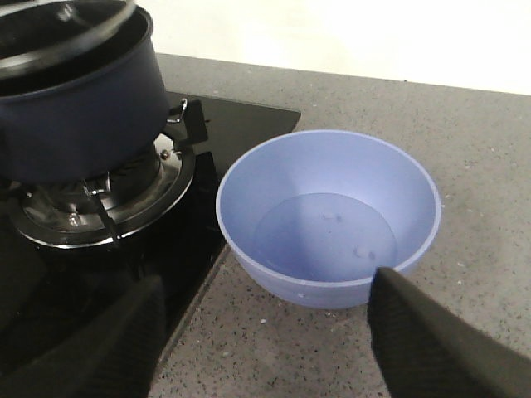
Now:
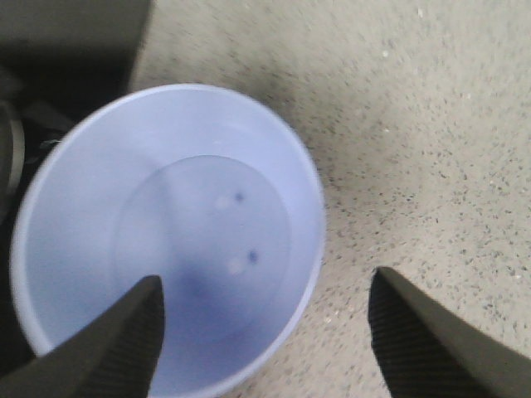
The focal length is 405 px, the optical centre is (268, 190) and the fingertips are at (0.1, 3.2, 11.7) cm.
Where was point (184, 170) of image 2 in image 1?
[315, 198]
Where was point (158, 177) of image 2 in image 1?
[295, 199]
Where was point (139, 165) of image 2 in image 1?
[286, 187]
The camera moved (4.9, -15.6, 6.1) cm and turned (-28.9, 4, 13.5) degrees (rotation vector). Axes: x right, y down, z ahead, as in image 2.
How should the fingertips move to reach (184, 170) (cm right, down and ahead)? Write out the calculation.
Same point in image 1: (315, 198)
Lens distortion: small
With the camera's turn undone = (315, 198) rotated by (28.9, -4, -13.5) degrees = (265, -31)
Parallax in y = -31 − 170 = -201 px
Pixels from centre = -31 − 190 = -221 px
Depth = (focal length × move down − pixels from centre × move ahead) / parallax = (405 × (-15.6) − (-221) × 6.1) / (-201) = (-6318 − (-1348.1)) / (-201) = -4969.9 / (-201) = 24.7 cm
Right of the camera = (x − centre x) × depth / focal length = (184 − 268) × 24.7 / 405 = -5.1 cm
Down from the camera = (y − centre y) × depth / focal length = (170 − 190) × 24.7 / 405 = -1.2 cm
Offset = (right, down, depth) − fingertips = (-5.1, -1.2, 24.7) − (0.1, 3.2, 11.7) = (-5.2, -4.4, 13.0) cm
If I closed now, would that point be between the fingertips? no
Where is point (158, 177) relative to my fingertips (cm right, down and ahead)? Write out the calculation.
Same point in image 1: (295, 199)
Lens distortion: small
With the camera's turn undone = (295, 199) rotated by (28.9, -4, -13.5) degrees = (243, -24)
Parallax in y = -24 − 177 = -201 px
Pixels from centre = -24 − 190 = -214 px
Depth = (focal length × move down − pixels from centre × move ahead) / parallax = (405 × (-15.6) − (-214) × 6.1) / (-201) = (-6318 − (-1305.4)) / (-201) = -5012.6 / (-201) = 24.9 cm
Right of the camera = (x − centre x) × depth / focal length = (158 − 268) × 24.9 / 405 = -6.8 cm
Down from the camera = (y − centre y) × depth / focal length = (177 − 190) × 24.9 / 405 = -0.8 cm
Offset = (right, down, depth) − fingertips = (-6.8, -0.8, 24.9) − (0.1, 3.2, 11.7) = (-6.9, -4.0, 13.2) cm
If I closed now, would that point be between the fingertips? no
